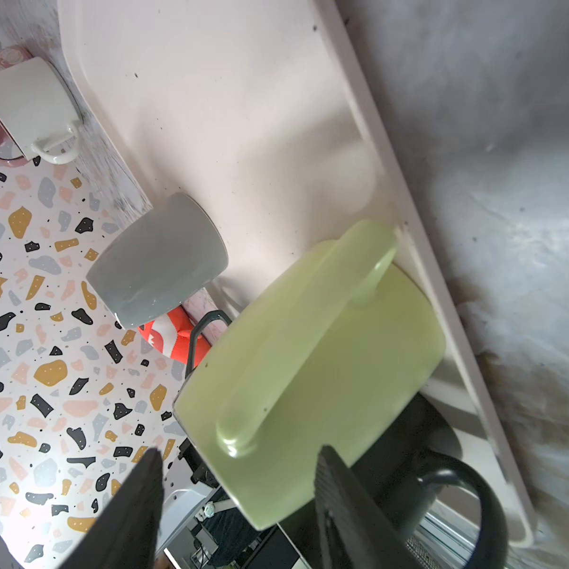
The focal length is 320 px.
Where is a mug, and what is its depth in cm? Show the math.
Position in the image: (26, 96)
Endpoints: (7, 132), (68, 91)
Size in the image = √((68 - 7)² + (132 - 91)²) = 73 px
Real size ≈ 7.9 cm
Distance from the camera = focal length · real size / size in the image = 320 · 7.9 / 73 = 34.6 cm
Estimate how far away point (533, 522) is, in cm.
14.9
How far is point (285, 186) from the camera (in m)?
0.160
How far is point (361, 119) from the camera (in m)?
0.094
